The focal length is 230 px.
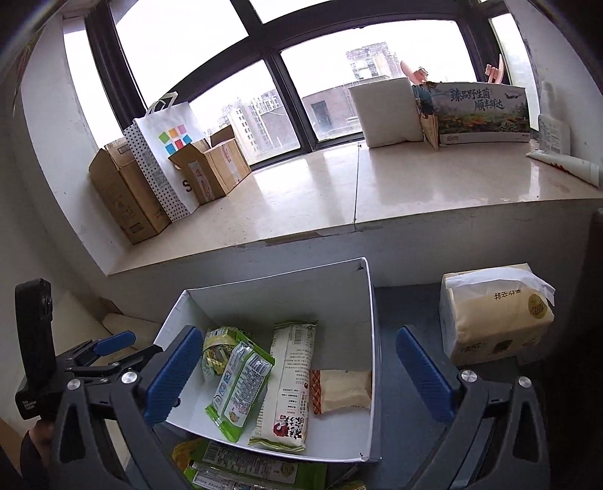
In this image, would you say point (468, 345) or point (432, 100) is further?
point (432, 100)

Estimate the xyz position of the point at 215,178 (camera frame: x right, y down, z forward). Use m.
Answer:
(-0.257, -0.259, 0.661)

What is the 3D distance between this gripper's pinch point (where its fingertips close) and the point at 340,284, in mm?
154

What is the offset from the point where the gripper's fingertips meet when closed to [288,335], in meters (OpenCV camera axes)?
(-0.014, 0.062, 0.167)

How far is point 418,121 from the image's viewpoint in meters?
0.450

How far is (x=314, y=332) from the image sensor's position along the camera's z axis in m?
0.306

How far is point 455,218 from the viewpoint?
0.244 m

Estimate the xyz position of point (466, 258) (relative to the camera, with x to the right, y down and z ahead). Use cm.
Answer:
(24.6, -0.4, 27.2)

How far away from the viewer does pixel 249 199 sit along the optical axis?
21.85 inches

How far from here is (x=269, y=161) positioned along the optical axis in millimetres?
830

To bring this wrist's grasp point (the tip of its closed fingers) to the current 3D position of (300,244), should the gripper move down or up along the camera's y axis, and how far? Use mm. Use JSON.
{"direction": "up", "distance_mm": 61}

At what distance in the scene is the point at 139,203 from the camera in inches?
24.79

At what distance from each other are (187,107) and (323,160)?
2.005 feet

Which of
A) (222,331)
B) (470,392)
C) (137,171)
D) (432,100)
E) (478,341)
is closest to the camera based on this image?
(470,392)

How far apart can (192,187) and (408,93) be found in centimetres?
71.3

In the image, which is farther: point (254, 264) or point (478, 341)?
point (254, 264)

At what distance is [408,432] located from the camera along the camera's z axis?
0.179 m

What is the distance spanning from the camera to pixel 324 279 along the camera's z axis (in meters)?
0.276

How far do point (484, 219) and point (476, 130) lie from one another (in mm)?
336

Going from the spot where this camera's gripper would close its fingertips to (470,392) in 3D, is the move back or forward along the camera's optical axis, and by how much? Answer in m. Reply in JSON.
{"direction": "back", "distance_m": 0.078}

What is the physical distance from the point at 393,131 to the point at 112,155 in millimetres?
860

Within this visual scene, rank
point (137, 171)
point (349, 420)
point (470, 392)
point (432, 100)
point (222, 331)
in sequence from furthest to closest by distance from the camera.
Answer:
point (137, 171), point (432, 100), point (222, 331), point (349, 420), point (470, 392)

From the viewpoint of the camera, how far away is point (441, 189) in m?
0.283

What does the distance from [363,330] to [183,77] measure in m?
1.096

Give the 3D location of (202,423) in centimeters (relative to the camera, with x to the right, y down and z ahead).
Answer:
(-14.4, 24.6, 26.5)

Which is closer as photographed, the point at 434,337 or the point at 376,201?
the point at 434,337

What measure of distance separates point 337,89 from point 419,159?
17.69 inches
